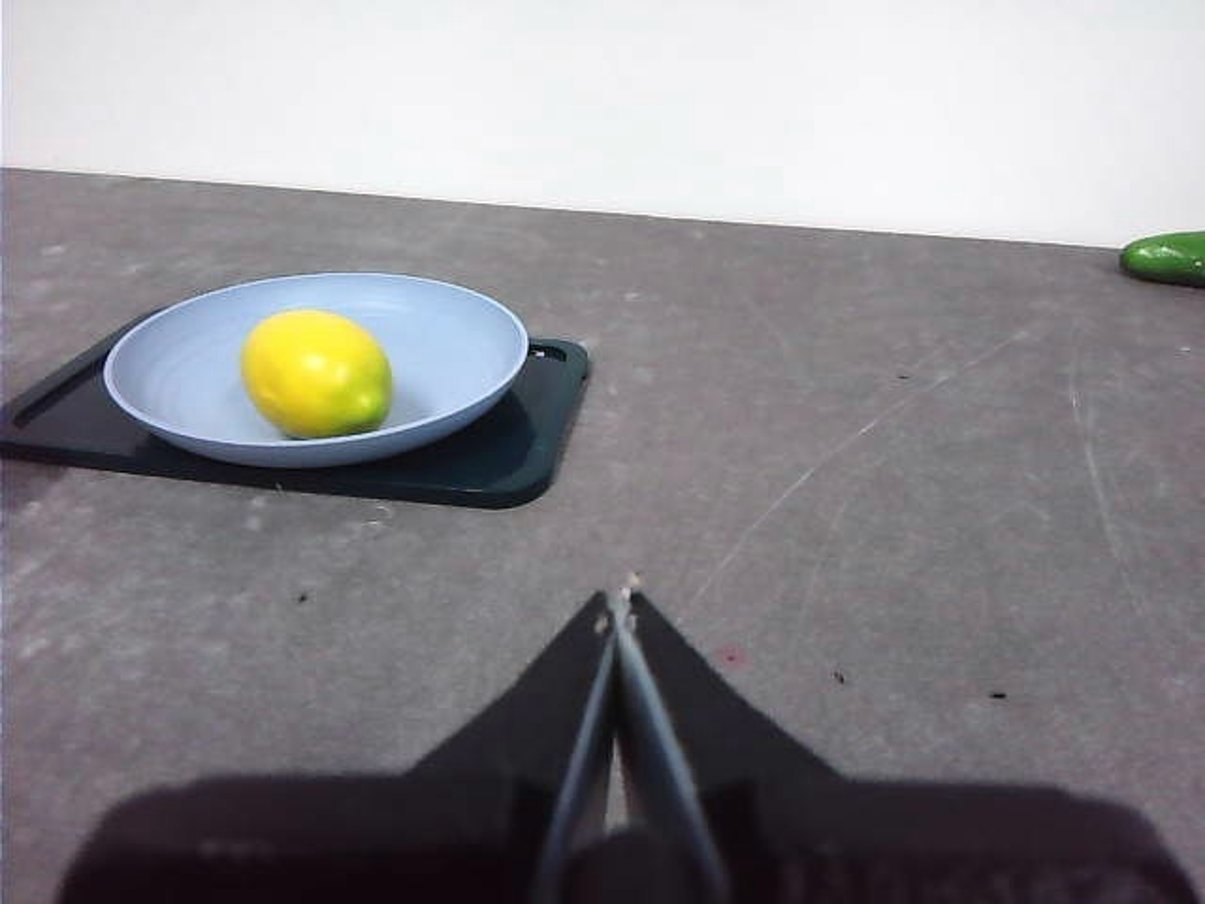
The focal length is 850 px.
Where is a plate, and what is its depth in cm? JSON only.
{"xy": [454, 347], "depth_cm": 47.4}
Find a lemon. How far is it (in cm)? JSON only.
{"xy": [315, 368], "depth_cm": 36.7}
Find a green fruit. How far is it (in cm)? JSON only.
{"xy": [1164, 258], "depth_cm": 63.9}
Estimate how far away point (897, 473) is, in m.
0.407
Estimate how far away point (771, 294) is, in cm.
60.2
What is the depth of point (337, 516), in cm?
36.4
